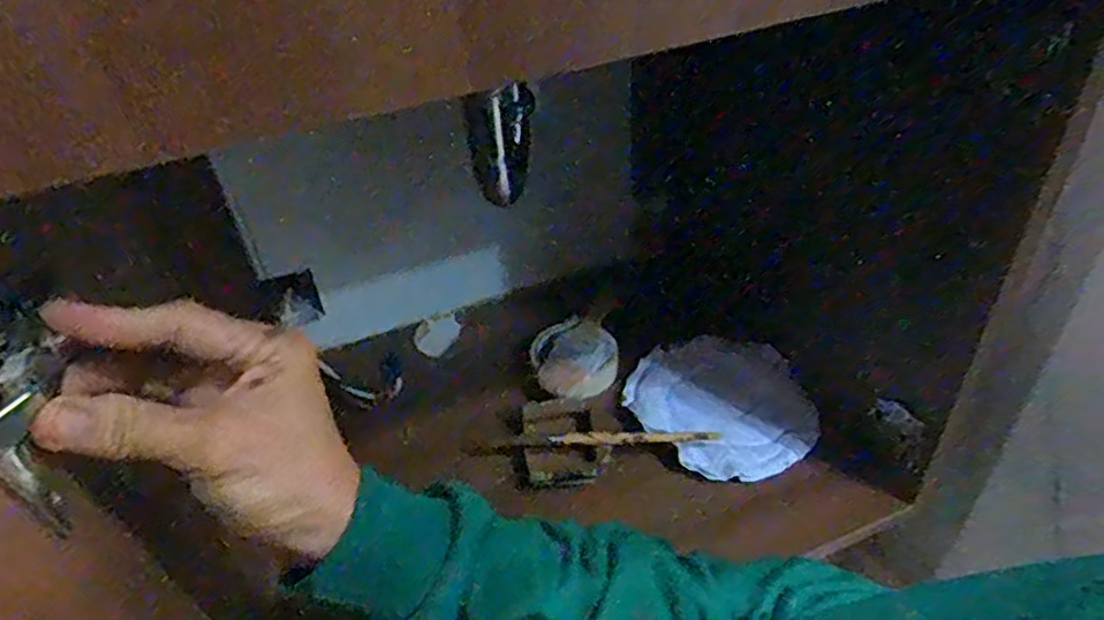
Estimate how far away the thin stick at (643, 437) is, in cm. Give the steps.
Edge pixels: (546, 438), (720, 438)
Real size ≈ 15.2 cm
Size in pixels = 720 − 546 = 174 px
Focal length ≈ 740 px
Depth = focal length × real size ÷ size in pixels = 740 × 15.2 ÷ 174 = 64.6 cm
